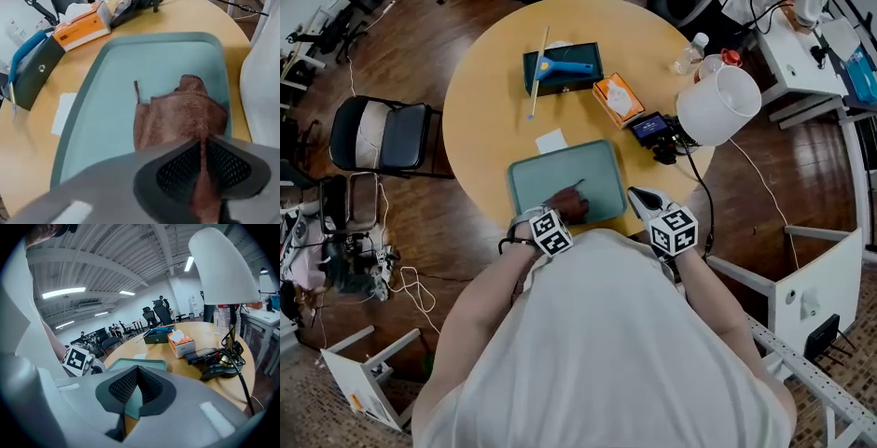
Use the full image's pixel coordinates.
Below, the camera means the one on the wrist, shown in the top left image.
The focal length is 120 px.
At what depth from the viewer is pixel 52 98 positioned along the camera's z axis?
26.0cm

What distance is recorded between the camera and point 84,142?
0.188m

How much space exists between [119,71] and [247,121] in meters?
0.213

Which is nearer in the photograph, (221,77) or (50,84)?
(221,77)

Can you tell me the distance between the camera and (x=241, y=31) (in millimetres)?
142

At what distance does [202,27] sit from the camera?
0.178m

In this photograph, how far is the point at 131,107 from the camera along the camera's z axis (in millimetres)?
178

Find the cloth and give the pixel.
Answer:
(181,115)

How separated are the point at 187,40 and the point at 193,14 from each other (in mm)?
108

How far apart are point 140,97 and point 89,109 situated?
0.308 ft

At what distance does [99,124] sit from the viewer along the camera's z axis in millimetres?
188

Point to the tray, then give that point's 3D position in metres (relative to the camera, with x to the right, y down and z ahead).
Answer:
(135, 72), at (-0.009, -0.067, 0.195)

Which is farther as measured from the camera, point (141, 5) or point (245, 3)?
point (245, 3)

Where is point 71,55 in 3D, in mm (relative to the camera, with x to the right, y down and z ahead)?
(-203, -150, 297)

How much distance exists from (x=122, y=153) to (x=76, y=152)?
0.273 feet

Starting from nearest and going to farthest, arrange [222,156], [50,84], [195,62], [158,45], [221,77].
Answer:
[222,156]
[221,77]
[195,62]
[158,45]
[50,84]

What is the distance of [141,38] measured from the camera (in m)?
0.207

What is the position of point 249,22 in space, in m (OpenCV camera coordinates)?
(1.313, -1.014, 0.775)

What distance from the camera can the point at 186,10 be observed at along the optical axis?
0.210m
